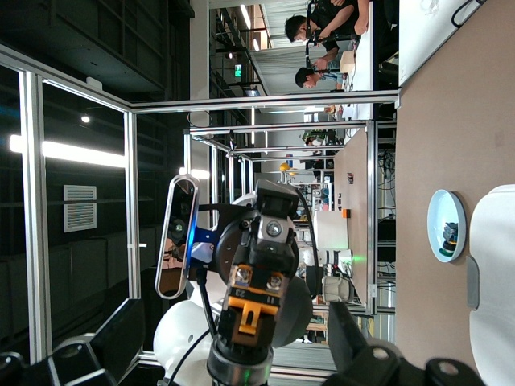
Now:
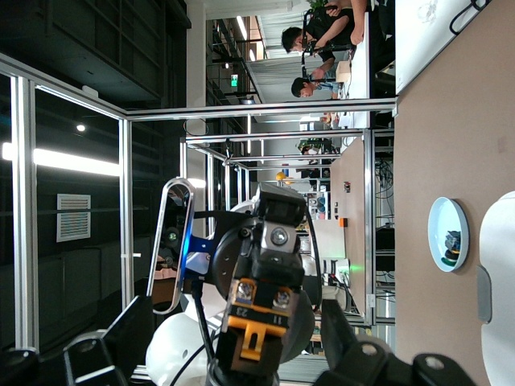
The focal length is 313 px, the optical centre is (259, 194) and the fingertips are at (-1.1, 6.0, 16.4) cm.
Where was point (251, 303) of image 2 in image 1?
[248, 286]
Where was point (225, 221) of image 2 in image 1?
[228, 214]
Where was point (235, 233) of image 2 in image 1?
[236, 225]
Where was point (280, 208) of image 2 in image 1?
[275, 203]
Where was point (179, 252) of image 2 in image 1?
[184, 243]
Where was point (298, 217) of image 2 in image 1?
[291, 211]
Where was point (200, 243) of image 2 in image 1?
[204, 234]
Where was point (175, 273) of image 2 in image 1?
[179, 263]
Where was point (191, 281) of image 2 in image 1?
[196, 269]
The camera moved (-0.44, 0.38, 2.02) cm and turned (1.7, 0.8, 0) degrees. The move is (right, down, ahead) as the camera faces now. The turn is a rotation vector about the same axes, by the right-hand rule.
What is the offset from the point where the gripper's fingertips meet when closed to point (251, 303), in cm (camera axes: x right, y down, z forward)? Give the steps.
Same point in image 1: (248, 286)
Lens distortion: small
Corrected for the turn = (248, 286) rotated by (-1.7, -0.8, 0) degrees = (243, 296)
Disparity in x = 243 - 251 = -8 px, too small to triangulate
Depth by eye: about 12.9 cm
Right of the camera = (x - centre x) * depth / focal length = (251 - 259) * 12.9 / 313 = -0.3 cm
Down from the camera = (y - centre y) * depth / focal length = (303 - 194) * 12.9 / 313 = 4.5 cm
From the fingertips = (right, down, depth) - fingertips = (-0.3, 4.5, 12.9) - (-1.1, 6.0, 16.4) = (0.8, -1.5, -3.5) cm
Between the fingers? no
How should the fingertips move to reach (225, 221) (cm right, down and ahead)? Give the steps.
Same point in image 1: (228, 214)
Lens distortion: small
Corrected for the turn = (228, 214) rotated by (-1.7, -0.8, 0) degrees = (224, 223)
Disparity in y = 223 - 221 = 2 px, too small to triangulate
Depth by eye: about 29.7 cm
Right of the camera = (x - centre x) * depth / focal length = (225 - 259) * 29.7 / 313 = -3.2 cm
Down from the camera = (y - centre y) * depth / focal length = (221 - 194) * 29.7 / 313 = 2.6 cm
From the fingertips = (right, down, depth) - fingertips = (-3.2, 2.6, 29.7) - (-1.1, 6.0, 16.4) = (-2.1, -3.4, 13.3) cm
Between the fingers? no
